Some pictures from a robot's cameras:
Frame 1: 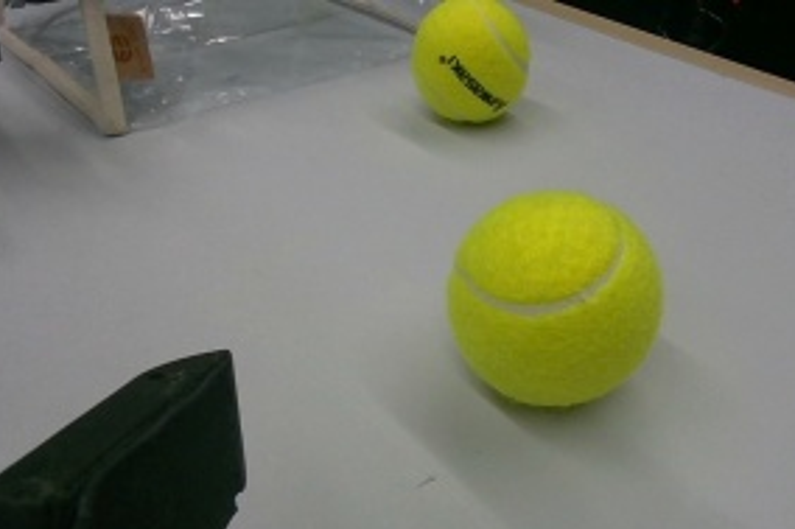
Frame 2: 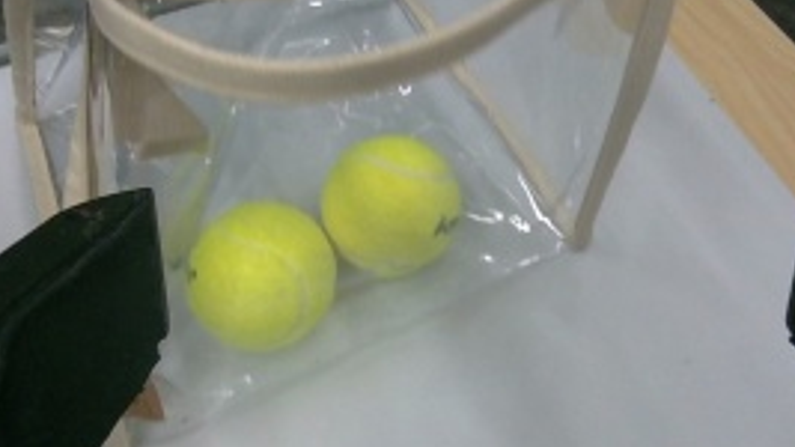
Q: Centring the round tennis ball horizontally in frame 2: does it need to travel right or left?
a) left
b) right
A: b
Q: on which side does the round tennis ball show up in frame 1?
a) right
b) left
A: a
